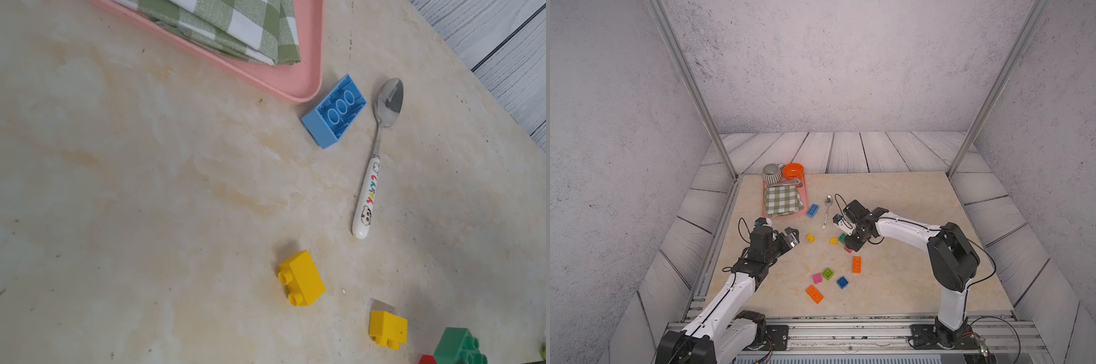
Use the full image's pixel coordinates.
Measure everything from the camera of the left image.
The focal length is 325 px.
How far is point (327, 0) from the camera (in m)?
0.34
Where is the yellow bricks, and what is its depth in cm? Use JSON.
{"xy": [301, 278], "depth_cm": 22.8}
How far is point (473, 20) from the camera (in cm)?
50.9
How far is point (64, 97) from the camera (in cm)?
17.7
